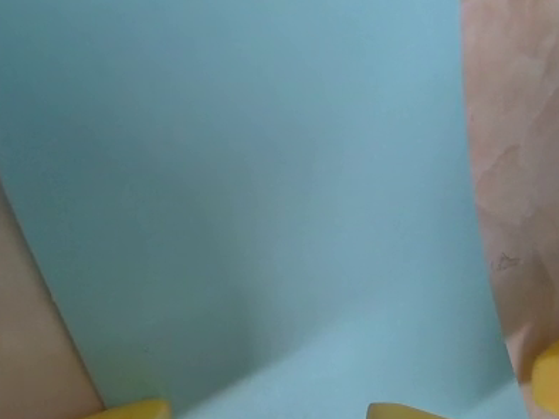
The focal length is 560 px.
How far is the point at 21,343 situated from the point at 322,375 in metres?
0.062

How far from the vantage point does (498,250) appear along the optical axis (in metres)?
0.148

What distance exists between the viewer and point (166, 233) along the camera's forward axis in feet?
0.287

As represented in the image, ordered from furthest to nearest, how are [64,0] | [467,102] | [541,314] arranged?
[541,314]
[467,102]
[64,0]

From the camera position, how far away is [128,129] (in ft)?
0.264

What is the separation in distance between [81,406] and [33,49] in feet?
0.173

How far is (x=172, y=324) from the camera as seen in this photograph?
0.299 feet

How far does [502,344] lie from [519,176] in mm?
49

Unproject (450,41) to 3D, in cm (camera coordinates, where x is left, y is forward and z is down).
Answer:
(-3.6, 12.0, -3.5)

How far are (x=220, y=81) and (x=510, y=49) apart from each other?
80 mm

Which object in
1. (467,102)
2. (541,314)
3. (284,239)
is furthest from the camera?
(541,314)

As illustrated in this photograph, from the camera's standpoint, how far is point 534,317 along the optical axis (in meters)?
0.168

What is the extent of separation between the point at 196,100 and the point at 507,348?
12.3 cm

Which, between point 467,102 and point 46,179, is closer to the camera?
point 46,179

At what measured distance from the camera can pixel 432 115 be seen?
0.397 feet

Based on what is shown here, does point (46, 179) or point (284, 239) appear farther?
point (284, 239)

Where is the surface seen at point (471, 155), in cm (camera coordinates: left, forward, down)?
(-4.5, 13.3, -1.3)

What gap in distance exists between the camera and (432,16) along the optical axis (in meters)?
0.115

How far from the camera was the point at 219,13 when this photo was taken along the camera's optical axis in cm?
8.6

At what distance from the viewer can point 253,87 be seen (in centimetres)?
9.2

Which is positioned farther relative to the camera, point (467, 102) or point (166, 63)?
point (467, 102)

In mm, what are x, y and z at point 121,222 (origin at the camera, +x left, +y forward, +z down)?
(24, 82, 2)

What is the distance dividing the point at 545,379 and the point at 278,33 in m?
0.125
